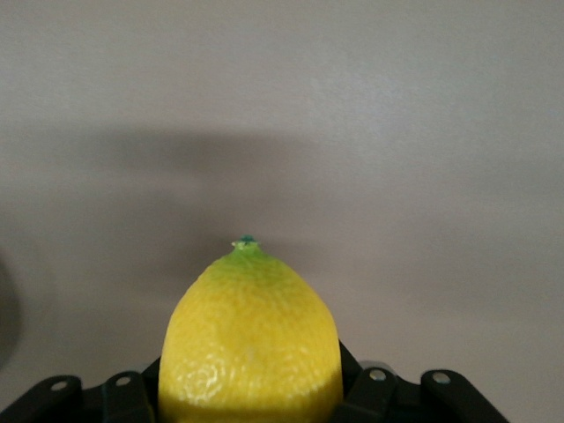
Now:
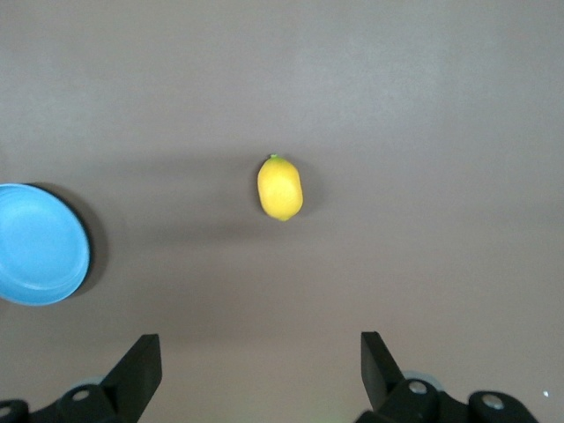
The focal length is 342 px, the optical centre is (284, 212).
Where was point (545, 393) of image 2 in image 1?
out of view
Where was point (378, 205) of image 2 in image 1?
[491, 306]
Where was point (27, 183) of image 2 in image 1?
out of view
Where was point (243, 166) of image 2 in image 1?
[270, 216]
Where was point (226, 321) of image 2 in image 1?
out of view
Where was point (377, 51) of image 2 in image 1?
[548, 39]
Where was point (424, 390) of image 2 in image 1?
on the gripper
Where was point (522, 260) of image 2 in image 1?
out of view
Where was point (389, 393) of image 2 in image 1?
on the gripper
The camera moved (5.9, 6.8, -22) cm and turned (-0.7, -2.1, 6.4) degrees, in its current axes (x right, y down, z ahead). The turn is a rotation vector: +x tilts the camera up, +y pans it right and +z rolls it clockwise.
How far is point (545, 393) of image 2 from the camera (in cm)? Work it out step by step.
Same point in image 1: out of view, so can't triangulate
Depth by eye ≈ 58.1 cm
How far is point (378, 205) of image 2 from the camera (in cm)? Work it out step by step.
Same point in image 1: (491, 306)
Lens distortion: small
Without the rotation = (491, 306) rotated by (0.7, 2.1, -6.4) degrees = (517, 279)
Shift in x = 517 − 378 = 139 px
Pixels from centre = 517 − 284 = 233 px
Depth = (focal length × move right − pixels from centre × move ahead) ÷ shift = (342 × 5.9 − 233 × (-22)) ÷ 139 = (2017.8 − (-5126)) ÷ 139 = 7143.8 ÷ 139 = 51.4 cm
